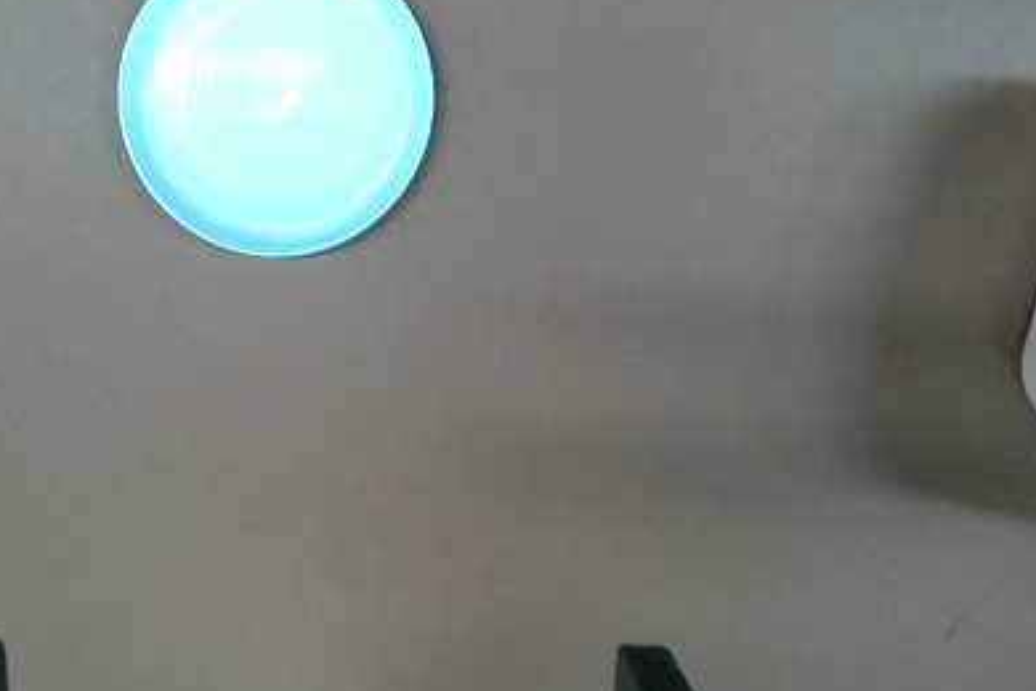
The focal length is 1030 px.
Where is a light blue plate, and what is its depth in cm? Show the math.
Pixel: (274, 70)
Edge pixels: (120, 95), (431, 95)
Size in the image = 431 - 120 = 311 px
Physical size ≈ 18.2 cm
Distance from the camera = focal length × physical size / size in the image = 1030 × 18.2 / 311 = 60.3 cm
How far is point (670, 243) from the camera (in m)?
0.62
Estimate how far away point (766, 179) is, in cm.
61.1
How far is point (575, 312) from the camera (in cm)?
62.8
